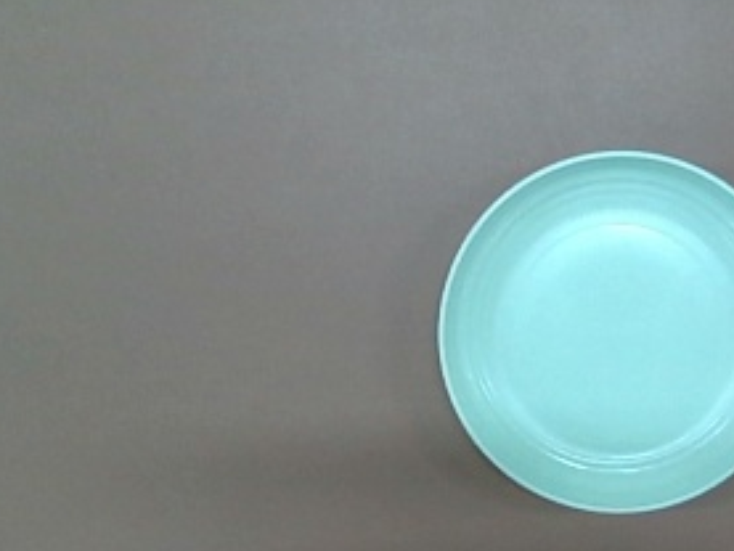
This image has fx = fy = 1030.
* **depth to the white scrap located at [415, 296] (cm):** not in this picture
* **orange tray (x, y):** not in the image
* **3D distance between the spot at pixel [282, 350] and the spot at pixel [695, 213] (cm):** 24
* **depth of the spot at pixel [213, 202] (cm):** 60
